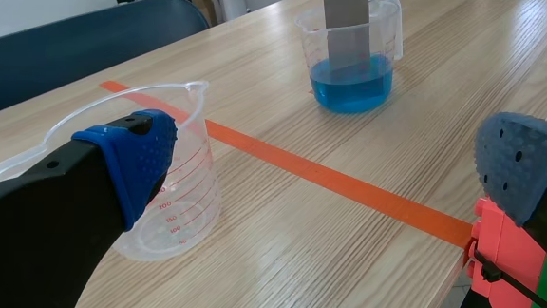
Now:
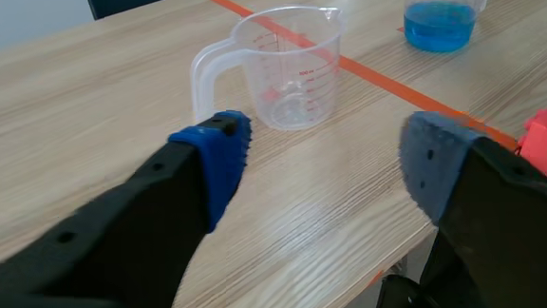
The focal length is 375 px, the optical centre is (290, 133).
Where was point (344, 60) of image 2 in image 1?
[244, 139]
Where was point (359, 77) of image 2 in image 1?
[261, 161]
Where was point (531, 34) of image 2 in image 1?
[458, 77]
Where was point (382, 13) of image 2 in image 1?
[292, 76]
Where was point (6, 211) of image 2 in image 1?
out of view
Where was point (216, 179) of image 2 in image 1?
on the gripper
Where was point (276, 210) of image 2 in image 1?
out of view
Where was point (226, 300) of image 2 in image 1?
out of view
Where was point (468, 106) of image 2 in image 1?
[399, 182]
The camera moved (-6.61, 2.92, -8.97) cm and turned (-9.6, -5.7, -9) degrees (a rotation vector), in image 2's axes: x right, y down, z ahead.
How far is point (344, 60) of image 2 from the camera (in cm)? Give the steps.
Same point in image 1: (244, 139)
Lens distortion: small
Without the rotation = (244, 139) rotated by (9.6, 5.7, 9) degrees = (286, 72)
Parallax in x = 286 − 344 = -58 px
Pixels from centre = 286 − 290 = -4 px
Depth = (focal length × move right − pixels from centre × move ahead) / parallax = (375 × (-6.61) − (-4) × (-8.97)) / (-58) = (-2478.75 − 35.88) / (-58) = -2514.63 / (-58) = 43.4 cm
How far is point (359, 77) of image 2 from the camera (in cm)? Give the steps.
Same point in image 1: (261, 161)
Lens distortion: small
Without the rotation = (261, 161) rotated by (9.6, 5.7, 9) degrees = (299, 96)
Parallax in x = 299 − 359 = -60 px
Pixels from centre = 299 − 290 = 9 px
Depth = (focal length × move right − pixels from centre × move ahead) / parallax = (375 × (-6.61) − 9 × (-8.97)) / (-60) = (-2478.75 − (-80.73)) / (-60) = -2398.02 / (-60) = 40.0 cm
